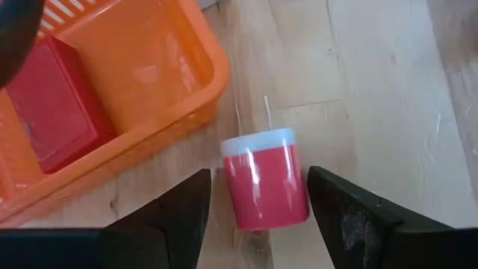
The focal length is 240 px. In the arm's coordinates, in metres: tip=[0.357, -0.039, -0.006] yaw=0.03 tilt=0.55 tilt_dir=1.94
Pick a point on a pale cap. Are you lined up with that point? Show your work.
Pale cap: at (259, 142)
Spot straight below the gripper: (263, 179)
Error right in the picture ≈ 0.002 m
Error up in the picture ≈ 0.013 m
Picture right, in the arm's axes = (cos(yaw), sin(yaw)) = (cos(0.03), sin(0.03)) = (1.000, 0.030)
Picture up, in the arm's axes = (-sin(yaw), cos(yaw)) = (-0.030, 1.000)
Move = error right × picture right + error up × picture up = 0.002 × (1.000, 0.030) + 0.013 × (-0.030, 1.000) = (0.002, 0.013) m
Goal = tip + move = (0.357, -0.039) + (0.002, 0.013) = (0.359, -0.026) m
Length of the move = √(0.002² + 0.013²) = 0.013 m
Lined up (within 0.02 m)? 0.013 < 0.02, so yes
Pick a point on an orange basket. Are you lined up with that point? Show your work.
Orange basket: at (160, 55)
Spot straight below the gripper: (263, 179)
Error right in the picture ≈ -0.053 m
Error up in the picture ≈ 0.065 m
Picture right, in the arm's axes = (cos(yaw), sin(yaw)) = (cos(0.03), sin(0.03)) = (1.000, 0.030)
Picture up, in the arm's axes = (-sin(yaw), cos(yaw)) = (-0.030, 1.000)
Move = error right × picture right + error up × picture up = -0.053 × (1.000, 0.030) + 0.065 × (-0.030, 1.000) = (-0.055, 0.063) m
Goal = tip + move = (0.357, -0.039) + (-0.055, 0.063) = (0.302, 0.024) m
Length of the move = √((-0.055)² + 0.063²) = 0.084 m
Lined up (within 0.02 m)? 0.084 ≥ 0.02, so no
